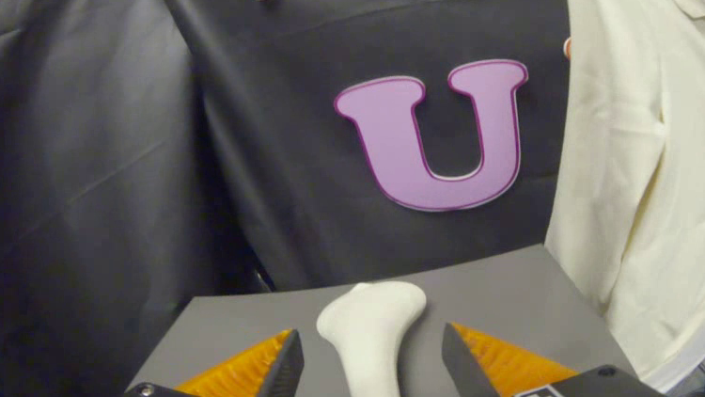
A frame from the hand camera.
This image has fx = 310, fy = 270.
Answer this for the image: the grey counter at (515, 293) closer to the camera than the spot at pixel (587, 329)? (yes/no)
No
